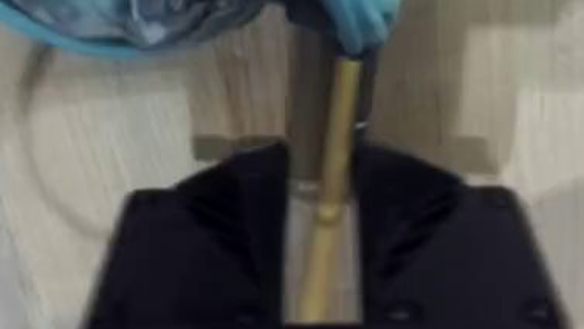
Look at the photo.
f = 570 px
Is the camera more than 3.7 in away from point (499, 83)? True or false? true
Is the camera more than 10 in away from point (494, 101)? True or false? false
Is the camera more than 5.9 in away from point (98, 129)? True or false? true
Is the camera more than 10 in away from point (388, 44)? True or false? false
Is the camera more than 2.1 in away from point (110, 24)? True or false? true
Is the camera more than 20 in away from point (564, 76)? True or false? false
